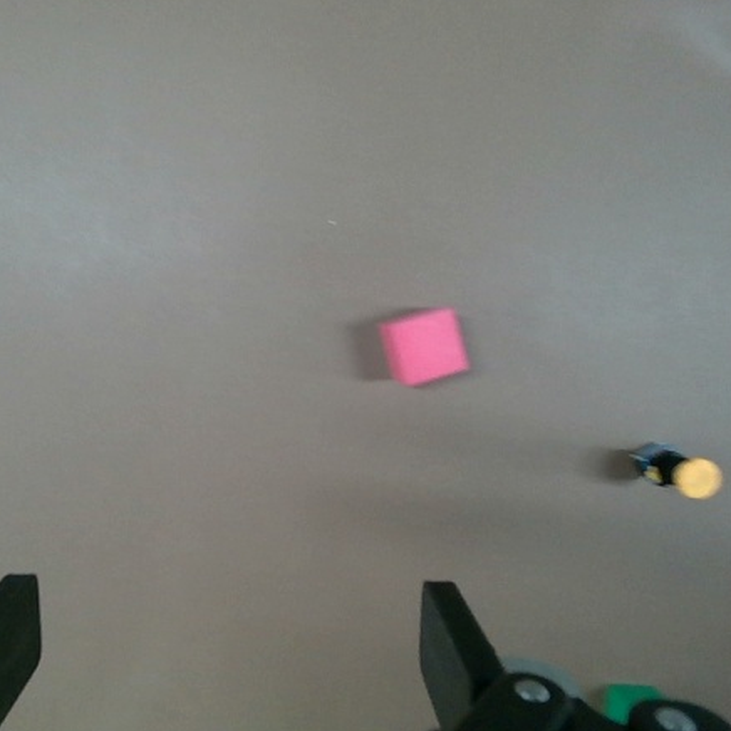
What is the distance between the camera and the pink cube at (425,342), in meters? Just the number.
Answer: 0.600
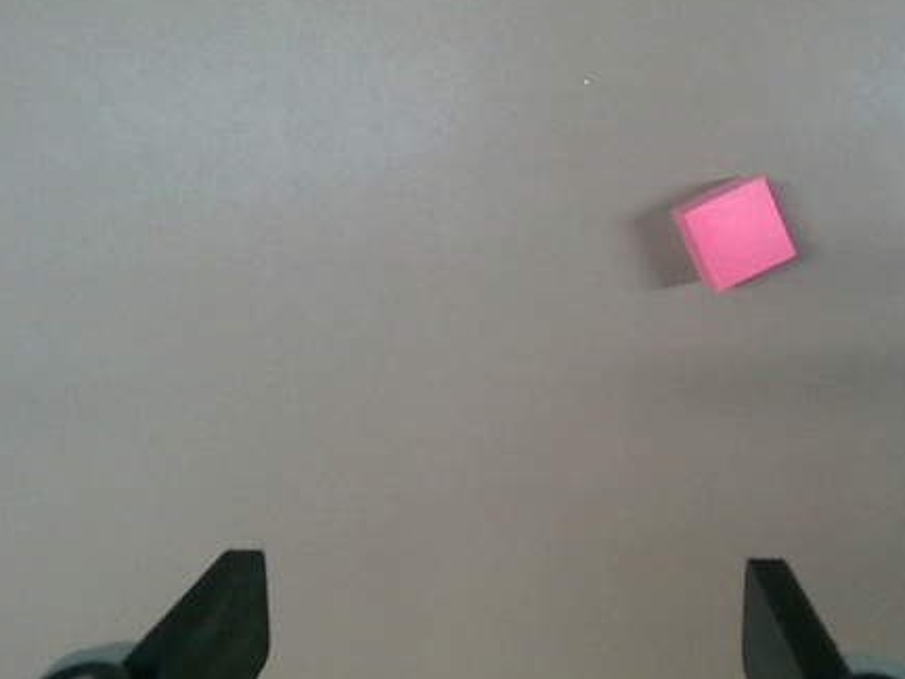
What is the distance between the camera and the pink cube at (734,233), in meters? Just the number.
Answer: 0.549
